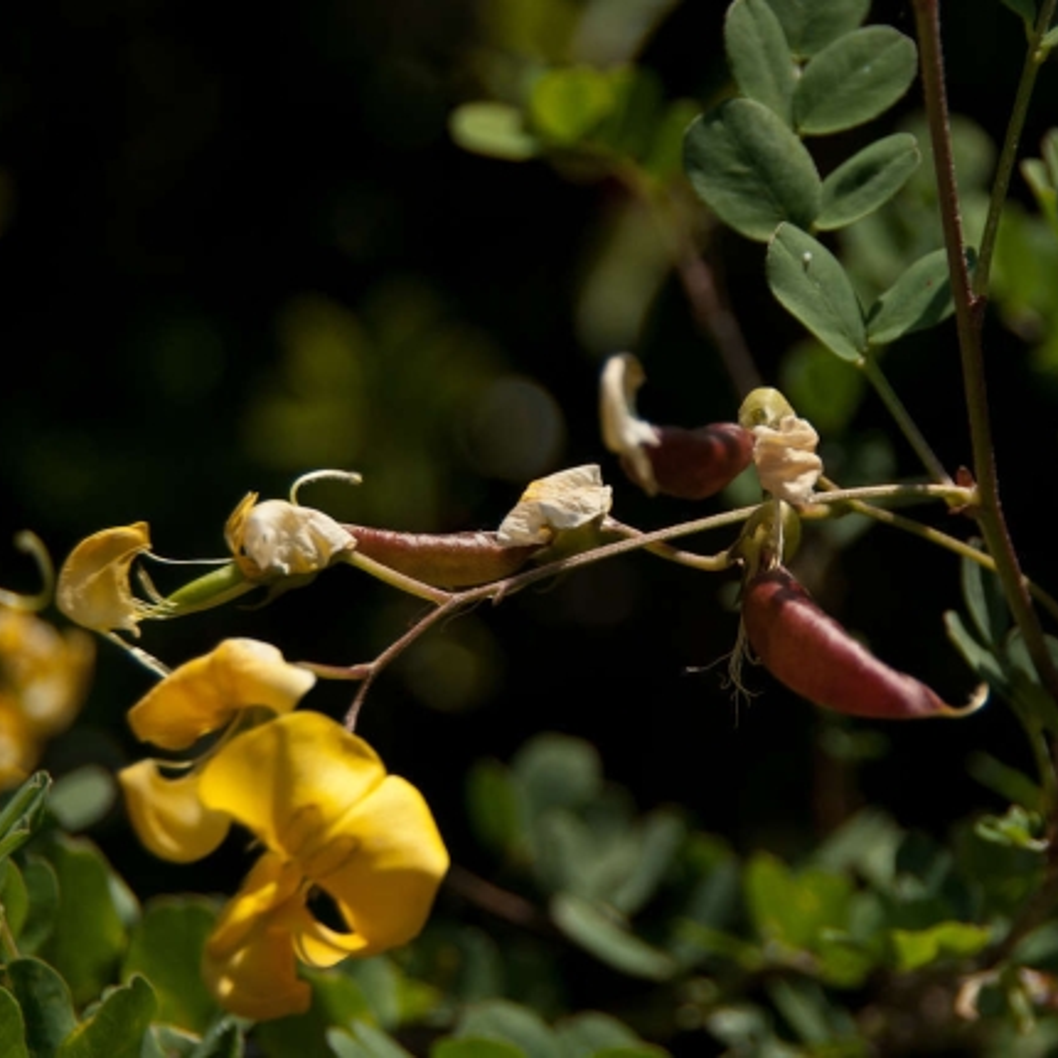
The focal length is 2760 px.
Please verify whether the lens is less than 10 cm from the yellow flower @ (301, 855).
no
